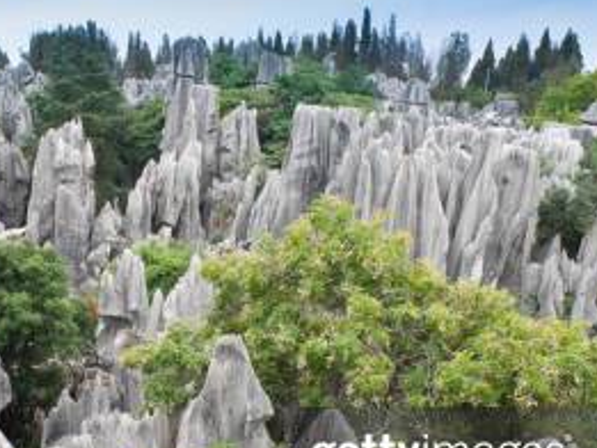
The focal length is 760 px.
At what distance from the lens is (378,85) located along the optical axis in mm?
78298

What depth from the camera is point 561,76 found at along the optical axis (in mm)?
77244

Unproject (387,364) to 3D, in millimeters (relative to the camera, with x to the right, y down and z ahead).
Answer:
(1058, 1719, 9487)

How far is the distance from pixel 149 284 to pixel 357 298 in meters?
14.9

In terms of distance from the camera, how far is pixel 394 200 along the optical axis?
974 inches

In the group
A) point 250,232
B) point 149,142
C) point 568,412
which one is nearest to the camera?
point 568,412

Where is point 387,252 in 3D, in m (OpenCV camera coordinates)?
(1.18, 0.42, 10.89)

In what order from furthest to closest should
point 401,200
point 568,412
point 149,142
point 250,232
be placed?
1. point 149,142
2. point 250,232
3. point 401,200
4. point 568,412

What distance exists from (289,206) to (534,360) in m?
20.9

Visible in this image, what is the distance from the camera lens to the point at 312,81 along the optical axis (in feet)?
159

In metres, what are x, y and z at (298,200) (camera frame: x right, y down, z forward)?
(-0.10, -0.88, 30.20)

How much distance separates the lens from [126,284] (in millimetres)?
19474

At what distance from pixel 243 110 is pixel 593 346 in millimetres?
31318

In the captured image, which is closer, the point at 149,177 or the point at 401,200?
the point at 401,200

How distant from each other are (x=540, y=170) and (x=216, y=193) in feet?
49.2

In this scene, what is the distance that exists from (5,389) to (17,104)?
46243mm

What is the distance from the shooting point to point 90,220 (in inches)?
1253

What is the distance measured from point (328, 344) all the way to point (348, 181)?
59.5 ft

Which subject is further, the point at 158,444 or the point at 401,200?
the point at 401,200

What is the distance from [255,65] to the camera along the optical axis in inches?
3204

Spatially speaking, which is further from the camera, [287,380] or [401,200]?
[401,200]

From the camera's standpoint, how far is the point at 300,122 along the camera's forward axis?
3237 cm

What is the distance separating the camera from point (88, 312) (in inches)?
833
